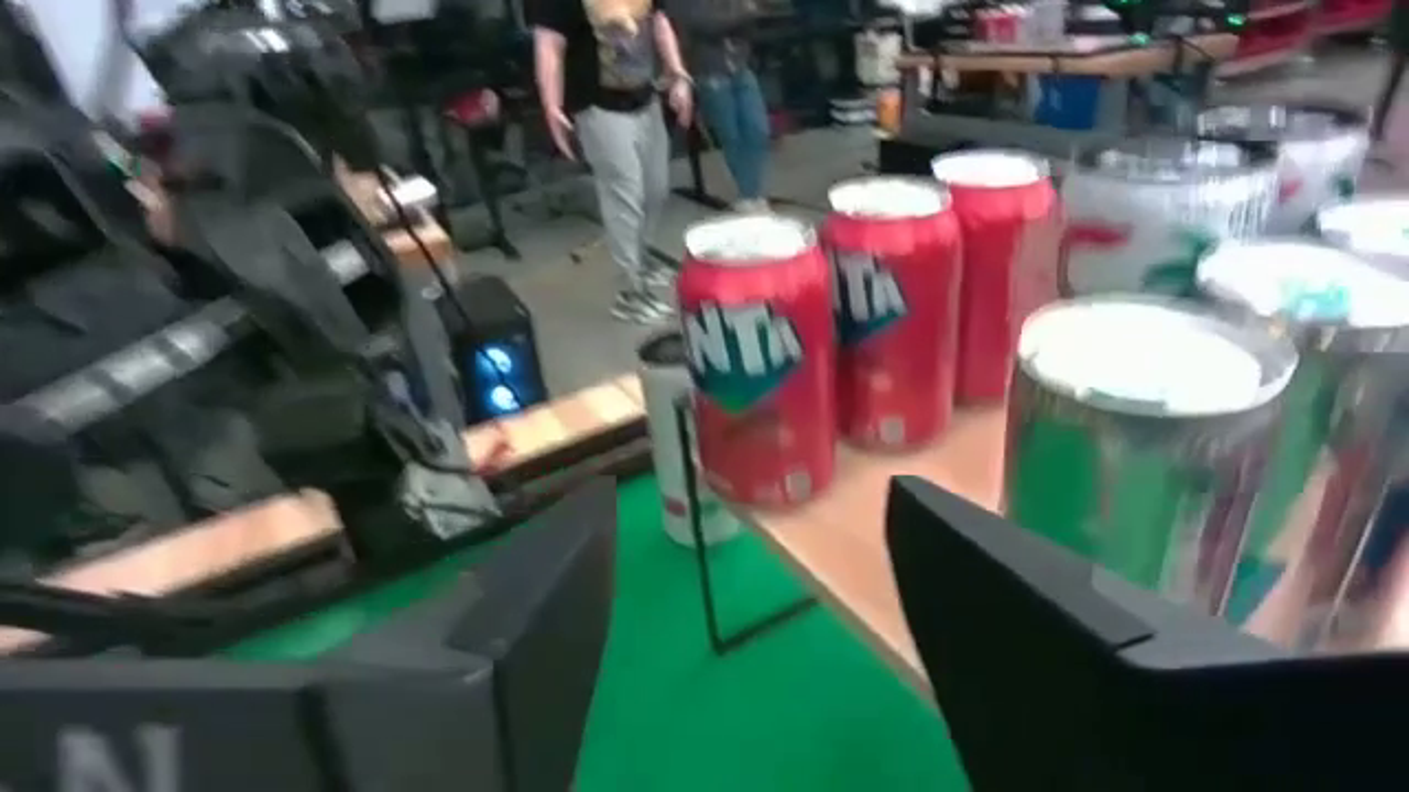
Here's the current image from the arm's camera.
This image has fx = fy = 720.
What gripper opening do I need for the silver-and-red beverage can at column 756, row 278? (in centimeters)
6.0 centimeters
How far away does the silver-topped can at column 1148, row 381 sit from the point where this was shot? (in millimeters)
146 millimeters
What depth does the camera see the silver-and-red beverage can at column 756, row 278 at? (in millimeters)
275 millimeters
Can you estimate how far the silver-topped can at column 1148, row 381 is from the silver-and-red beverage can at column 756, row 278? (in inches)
6.0 inches
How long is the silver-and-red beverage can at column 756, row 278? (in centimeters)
13.0 centimeters
